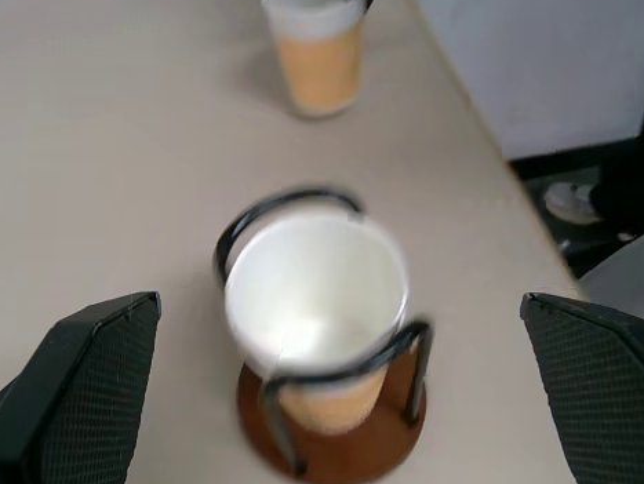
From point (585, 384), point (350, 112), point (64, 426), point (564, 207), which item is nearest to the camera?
point (64, 426)

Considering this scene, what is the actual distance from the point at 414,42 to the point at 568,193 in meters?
0.771

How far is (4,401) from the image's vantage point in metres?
0.061

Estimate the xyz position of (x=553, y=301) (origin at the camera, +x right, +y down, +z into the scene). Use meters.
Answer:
(0.041, 0.011, 0.098)

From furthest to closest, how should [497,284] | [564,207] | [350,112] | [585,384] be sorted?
1. [564,207]
2. [350,112]
3. [497,284]
4. [585,384]

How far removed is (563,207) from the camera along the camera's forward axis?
1.111 meters

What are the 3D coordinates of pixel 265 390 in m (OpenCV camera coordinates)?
(-0.020, 0.053, 0.188)

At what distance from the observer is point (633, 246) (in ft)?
1.587

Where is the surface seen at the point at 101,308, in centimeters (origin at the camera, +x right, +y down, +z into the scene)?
(-3.7, 1.1, 8.7)

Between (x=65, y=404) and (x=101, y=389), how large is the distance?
0.010m

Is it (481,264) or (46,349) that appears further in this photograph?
(481,264)

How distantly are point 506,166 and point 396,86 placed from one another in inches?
4.43

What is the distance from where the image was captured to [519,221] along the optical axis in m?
0.354

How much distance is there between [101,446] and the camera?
0.235 ft

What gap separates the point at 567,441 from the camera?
0.298 feet

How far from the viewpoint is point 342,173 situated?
0.390 meters

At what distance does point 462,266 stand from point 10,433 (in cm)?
30.5

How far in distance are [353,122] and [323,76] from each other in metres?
0.043

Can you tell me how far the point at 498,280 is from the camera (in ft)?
1.078

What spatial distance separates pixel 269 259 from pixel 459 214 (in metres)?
0.171

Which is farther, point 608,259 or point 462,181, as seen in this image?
point 608,259

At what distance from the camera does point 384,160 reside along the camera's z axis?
39.5 centimetres

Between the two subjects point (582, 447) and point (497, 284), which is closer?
point (582, 447)
